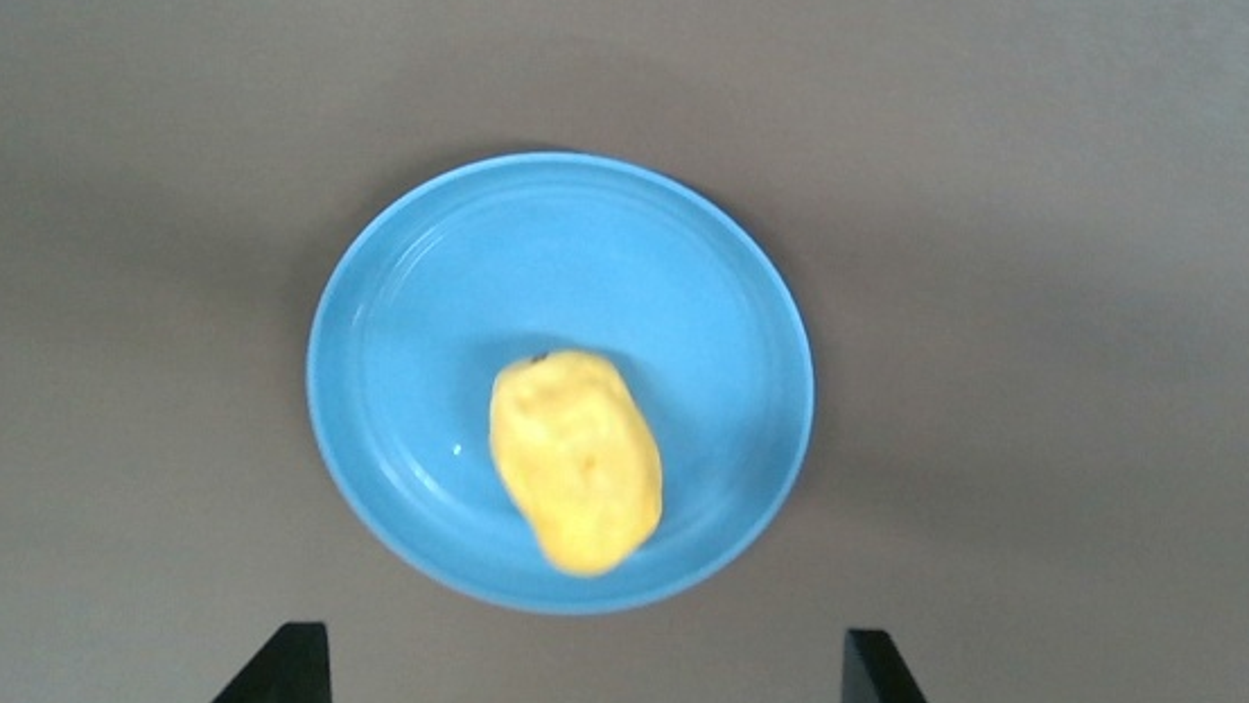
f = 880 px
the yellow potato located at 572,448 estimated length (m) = 0.084
